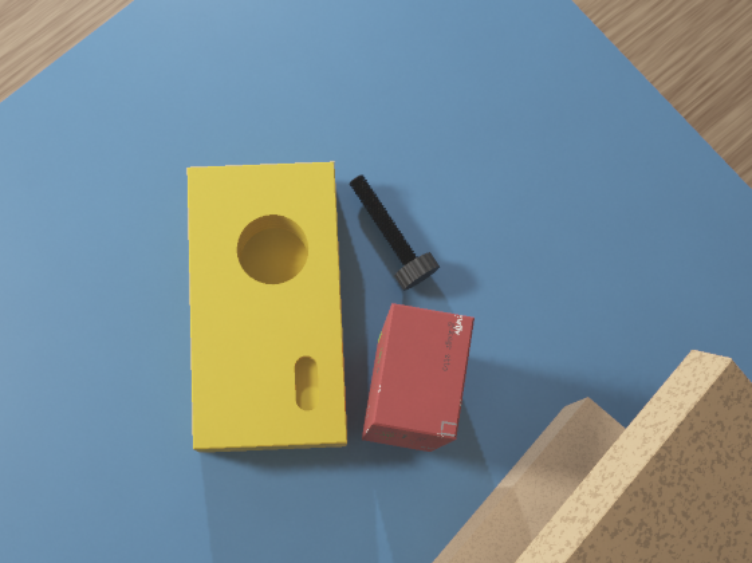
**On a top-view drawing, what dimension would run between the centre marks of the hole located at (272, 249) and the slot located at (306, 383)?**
6 cm

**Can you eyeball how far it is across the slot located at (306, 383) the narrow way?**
1 cm

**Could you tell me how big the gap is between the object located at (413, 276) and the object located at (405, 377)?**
2 cm

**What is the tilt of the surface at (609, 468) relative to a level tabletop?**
65°

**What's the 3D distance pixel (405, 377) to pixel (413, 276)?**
9 cm

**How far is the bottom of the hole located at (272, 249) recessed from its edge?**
2 cm

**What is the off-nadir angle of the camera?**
13°

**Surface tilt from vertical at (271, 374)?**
90°

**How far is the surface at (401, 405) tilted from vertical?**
90°

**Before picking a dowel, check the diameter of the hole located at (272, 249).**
3 cm

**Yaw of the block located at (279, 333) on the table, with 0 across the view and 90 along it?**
87°

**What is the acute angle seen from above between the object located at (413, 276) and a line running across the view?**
57°

